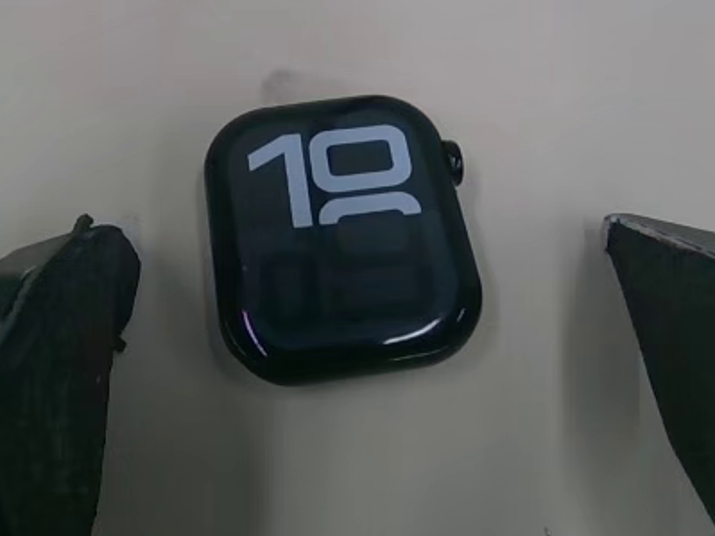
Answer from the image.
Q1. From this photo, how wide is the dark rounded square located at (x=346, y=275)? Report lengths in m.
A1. 0.034 meters

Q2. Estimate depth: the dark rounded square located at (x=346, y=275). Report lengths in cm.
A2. 9.4 centimeters

